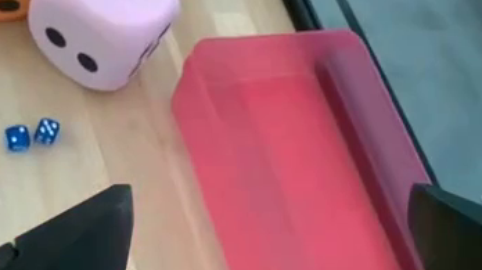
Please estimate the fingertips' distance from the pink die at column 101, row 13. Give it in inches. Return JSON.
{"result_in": 8.3}
